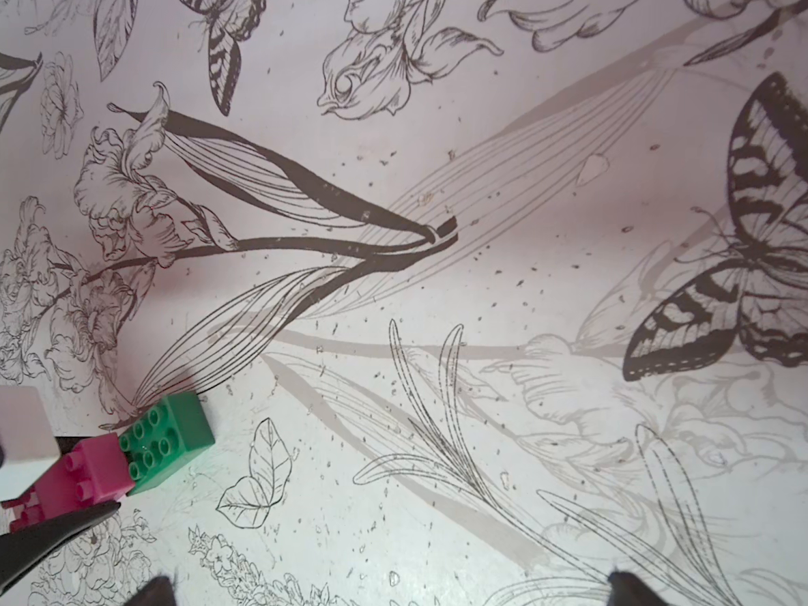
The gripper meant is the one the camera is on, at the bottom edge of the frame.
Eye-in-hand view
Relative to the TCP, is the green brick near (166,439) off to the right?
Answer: Nope.
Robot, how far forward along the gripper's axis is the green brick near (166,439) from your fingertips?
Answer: Approx. 13.4 cm.
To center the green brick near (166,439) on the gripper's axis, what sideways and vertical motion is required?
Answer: Left: 12.1 cm / down: 6.5 cm.
